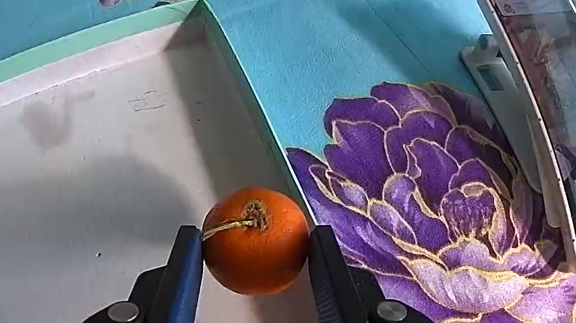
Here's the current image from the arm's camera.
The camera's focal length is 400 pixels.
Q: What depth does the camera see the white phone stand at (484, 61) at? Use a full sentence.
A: In camera coordinates, the white phone stand at (484, 61) has a depth of 21.6 centimeters.
